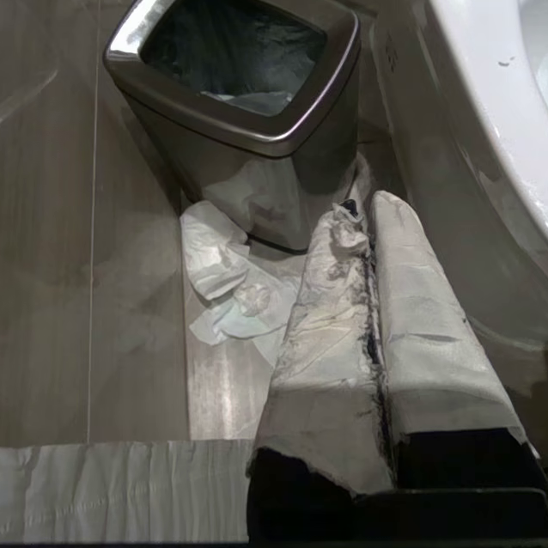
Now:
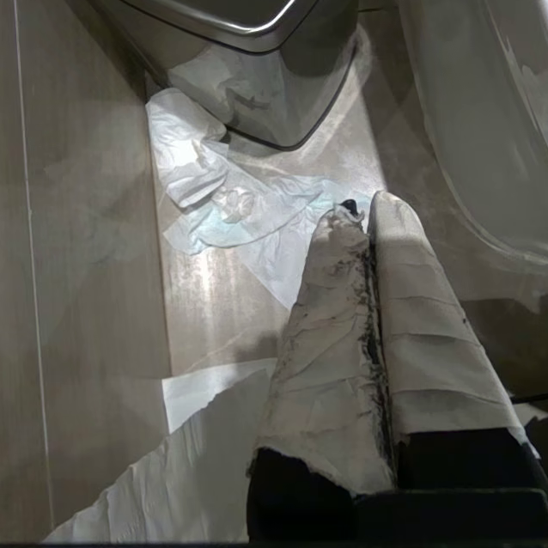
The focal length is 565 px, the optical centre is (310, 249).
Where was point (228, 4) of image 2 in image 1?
[254, 121]
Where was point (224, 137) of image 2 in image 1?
[246, 242]
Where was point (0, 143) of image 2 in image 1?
[77, 222]
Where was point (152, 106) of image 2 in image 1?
[186, 217]
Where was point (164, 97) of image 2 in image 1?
[197, 209]
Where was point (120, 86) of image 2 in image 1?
[162, 201]
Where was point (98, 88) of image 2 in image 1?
[145, 198]
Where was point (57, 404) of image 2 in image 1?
[99, 444]
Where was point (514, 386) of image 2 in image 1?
hidden
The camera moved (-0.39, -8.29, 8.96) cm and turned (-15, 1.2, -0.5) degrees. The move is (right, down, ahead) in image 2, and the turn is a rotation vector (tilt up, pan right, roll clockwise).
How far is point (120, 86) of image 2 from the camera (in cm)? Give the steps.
Match in image 1: (162, 201)
Lens distortion: small
With the camera's turn undone = (162, 201) rotated by (15, -1.2, 0.5) degrees = (141, 43)
Disparity in y = 43 - 86 = -43 px
Pixels from centre = 43 - 249 = -206 px
Depth = (focal length * move down - pixels from centre * move ahead) / disparity = (565 * (-8.29) - (-206) * 8.96) / (-43) = (-4683.85 - (-1845.76)) / (-43) = -2838.09 / (-43) = 66.0 cm
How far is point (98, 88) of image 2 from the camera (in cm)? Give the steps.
Match in image 1: (145, 198)
Lens distortion: small
With the camera's turn undone = (145, 198) rotated by (15, -1.2, 0.5) degrees = (123, 39)
Disparity in y = 39 - 88 = -49 px
Pixels from centre = 39 - 249 = -210 px
Depth = (focal length * move down - pixels from centre * move ahead) / disparity = (565 * (-8.29) - (-210) * 8.96) / (-49) = (-4683.85 - (-1881.6)) / (-49) = -2802.25 / (-49) = 57.2 cm
